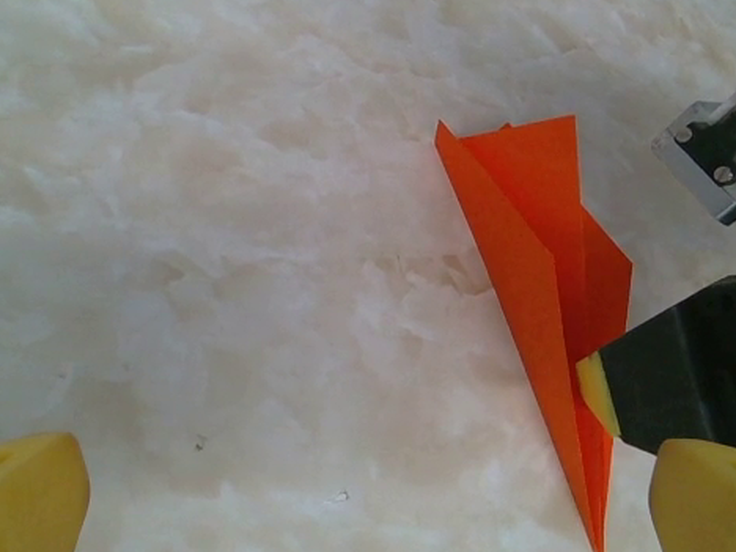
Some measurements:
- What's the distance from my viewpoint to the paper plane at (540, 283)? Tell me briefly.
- I'd say 27.3 centimetres.
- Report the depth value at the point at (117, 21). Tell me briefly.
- Roughly 27.4 centimetres from the viewpoint.
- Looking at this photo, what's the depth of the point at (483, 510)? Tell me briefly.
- About 26.2 centimetres from the camera.
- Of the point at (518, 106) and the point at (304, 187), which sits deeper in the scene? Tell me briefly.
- The point at (518, 106) is the more distant one.
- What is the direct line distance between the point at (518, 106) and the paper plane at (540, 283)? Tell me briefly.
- My estimate is 13.7 centimetres.
